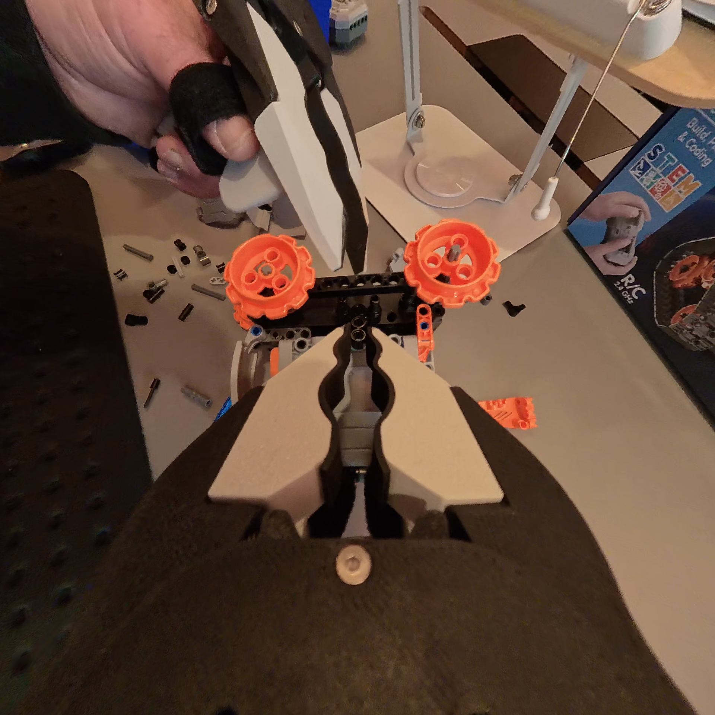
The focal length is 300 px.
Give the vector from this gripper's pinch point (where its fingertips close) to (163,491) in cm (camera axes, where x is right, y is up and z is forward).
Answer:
(-4.2, -4.3, -8.8)

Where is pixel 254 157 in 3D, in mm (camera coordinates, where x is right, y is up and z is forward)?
(-47, 92, 139)

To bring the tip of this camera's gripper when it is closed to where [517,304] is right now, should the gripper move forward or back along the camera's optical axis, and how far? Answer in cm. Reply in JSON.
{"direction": "forward", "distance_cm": 12.8}

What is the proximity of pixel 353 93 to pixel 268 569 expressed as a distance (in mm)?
499

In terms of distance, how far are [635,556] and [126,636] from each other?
29.9 cm

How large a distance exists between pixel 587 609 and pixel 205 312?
0.950 ft

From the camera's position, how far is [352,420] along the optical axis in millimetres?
138

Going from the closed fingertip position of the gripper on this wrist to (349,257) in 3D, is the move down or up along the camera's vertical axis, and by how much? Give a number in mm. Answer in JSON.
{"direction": "up", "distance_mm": 38}

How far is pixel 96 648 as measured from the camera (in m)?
0.043

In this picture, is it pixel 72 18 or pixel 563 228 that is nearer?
pixel 72 18

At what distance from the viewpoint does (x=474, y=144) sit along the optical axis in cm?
34.9

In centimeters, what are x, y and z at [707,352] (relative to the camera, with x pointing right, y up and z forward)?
(26.9, 0.4, 23.1)

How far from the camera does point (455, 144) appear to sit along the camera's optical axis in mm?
347

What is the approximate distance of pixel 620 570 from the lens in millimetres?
206

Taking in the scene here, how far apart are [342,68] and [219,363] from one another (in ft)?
1.406

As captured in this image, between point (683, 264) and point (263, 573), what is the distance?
33.8 cm

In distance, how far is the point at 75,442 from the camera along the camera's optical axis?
206 millimetres

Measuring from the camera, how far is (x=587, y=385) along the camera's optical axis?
0.254 meters

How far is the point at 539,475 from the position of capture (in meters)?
0.069

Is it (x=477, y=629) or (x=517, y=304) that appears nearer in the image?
(x=477, y=629)

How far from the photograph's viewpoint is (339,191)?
0.515 ft

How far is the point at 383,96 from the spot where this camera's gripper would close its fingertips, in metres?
0.393

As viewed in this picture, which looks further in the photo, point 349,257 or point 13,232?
point 13,232

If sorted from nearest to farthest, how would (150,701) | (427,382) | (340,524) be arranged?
1. (150,701)
2. (427,382)
3. (340,524)

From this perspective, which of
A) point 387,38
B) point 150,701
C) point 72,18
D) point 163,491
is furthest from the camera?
point 387,38

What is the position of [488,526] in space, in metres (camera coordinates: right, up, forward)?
(0.026, -0.033, 0.059)

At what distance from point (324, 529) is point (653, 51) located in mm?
320
